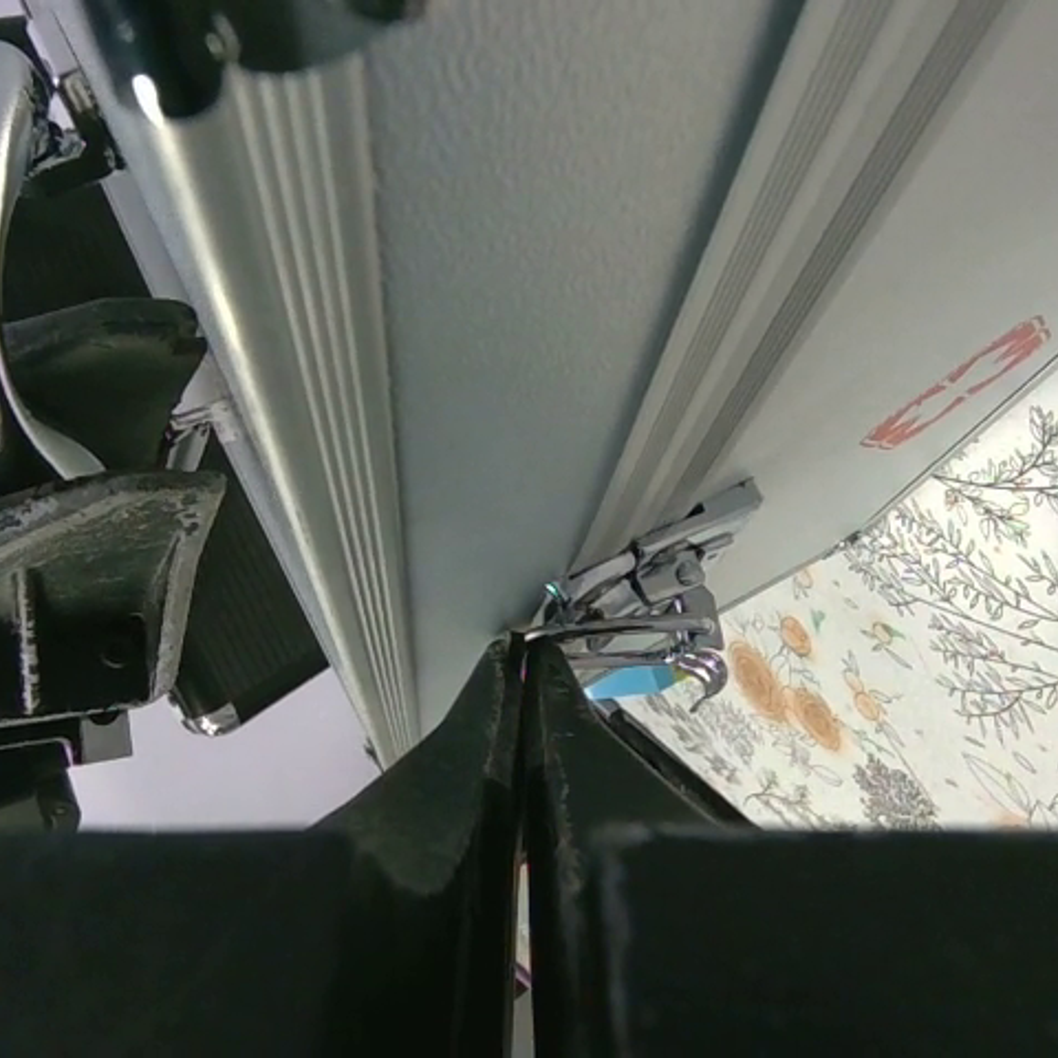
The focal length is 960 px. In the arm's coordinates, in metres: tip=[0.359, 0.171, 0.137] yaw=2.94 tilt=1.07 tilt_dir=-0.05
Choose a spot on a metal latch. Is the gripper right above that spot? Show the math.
Metal latch: at (629, 611)
Spot straight below the gripper: (628, 604)
Error right in the image ~ 0.000 m
Error up in the image ~ -0.004 m
Image right, in the arm's axes = (cos(yaw), sin(yaw)) = (cos(2.94), sin(2.94)) = (-0.980, 0.200)
Image up, in the arm's axes = (-sin(yaw), cos(yaw)) = (-0.200, -0.980)
Move = error right * image right + error up * image up = 0.000 * (-0.980, 0.200) + (-0.004) * (-0.200, -0.980) = (0.001, 0.004) m
Goal = tip + move = (0.359, 0.171) + (0.001, 0.004) = (0.360, 0.175) m
Length of the move = sqrt(0.001**2 + 0.004**2) = 0.004 m
Lined up (within 0.02 m)? 0.004 < 0.02, so yes
